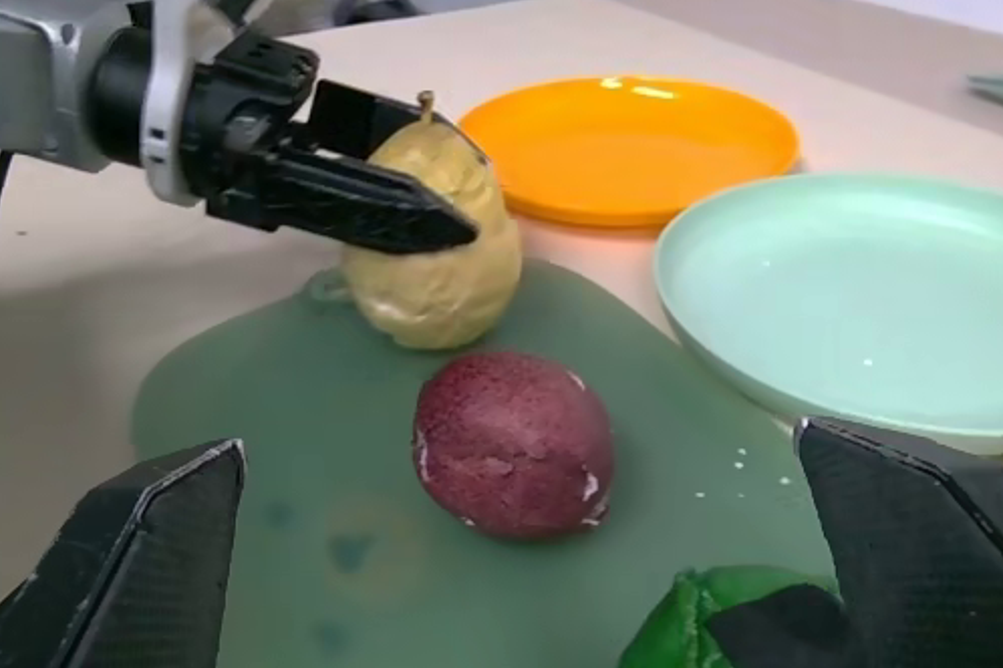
Let's figure out how wide the red ball is. Give it in inches. Number only.
Answer: 2.3
What is the distance between the camera and the red ball? Give it in inches. Number only.
Answer: 8.6
